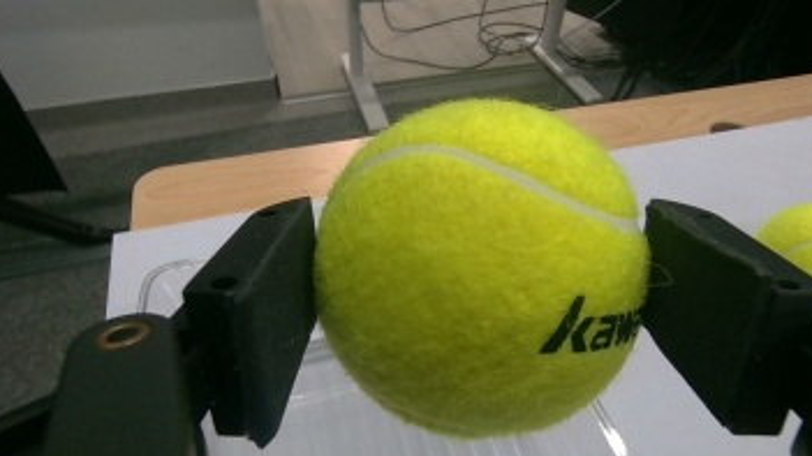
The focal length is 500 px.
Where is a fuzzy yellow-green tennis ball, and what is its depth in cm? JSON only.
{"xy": [482, 262], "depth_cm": 6.7}
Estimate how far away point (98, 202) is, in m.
1.347
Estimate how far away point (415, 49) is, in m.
2.076
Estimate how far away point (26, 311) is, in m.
1.083
